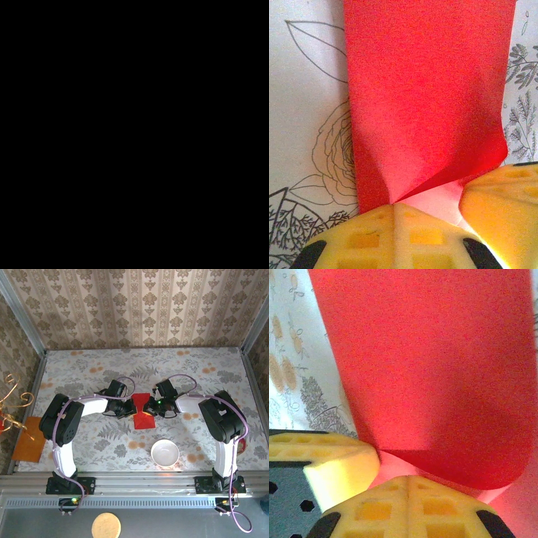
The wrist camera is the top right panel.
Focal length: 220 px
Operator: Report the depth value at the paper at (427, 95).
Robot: 9.0cm.
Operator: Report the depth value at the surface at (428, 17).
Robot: 8.0cm.
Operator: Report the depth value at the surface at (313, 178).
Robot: 6.7cm.
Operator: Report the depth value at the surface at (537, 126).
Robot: 17.4cm.
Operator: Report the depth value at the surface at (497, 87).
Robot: 12.1cm.
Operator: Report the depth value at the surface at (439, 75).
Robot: 9.1cm.
